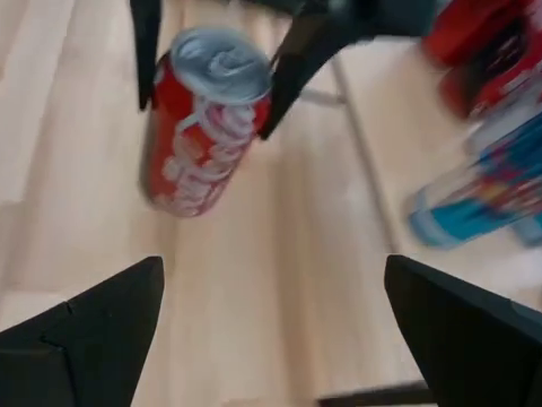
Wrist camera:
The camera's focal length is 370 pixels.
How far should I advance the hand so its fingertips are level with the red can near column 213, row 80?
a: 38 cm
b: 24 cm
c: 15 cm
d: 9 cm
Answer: d
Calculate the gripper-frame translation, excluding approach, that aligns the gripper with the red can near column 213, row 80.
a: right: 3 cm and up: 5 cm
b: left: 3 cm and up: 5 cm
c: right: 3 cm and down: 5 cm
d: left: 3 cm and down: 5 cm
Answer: b
